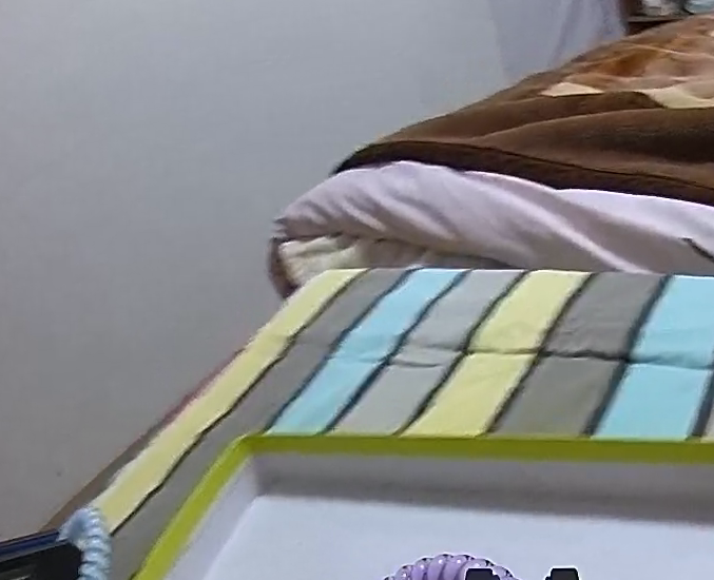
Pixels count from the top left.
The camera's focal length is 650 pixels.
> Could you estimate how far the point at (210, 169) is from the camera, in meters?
~1.44 meters
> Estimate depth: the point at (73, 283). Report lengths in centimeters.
~129 centimeters
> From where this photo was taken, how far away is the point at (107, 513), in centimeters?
~40 centimeters
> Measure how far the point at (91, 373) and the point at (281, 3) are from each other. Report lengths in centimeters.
~94 centimeters
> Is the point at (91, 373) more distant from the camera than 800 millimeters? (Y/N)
Y
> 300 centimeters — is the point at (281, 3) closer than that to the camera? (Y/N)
Y
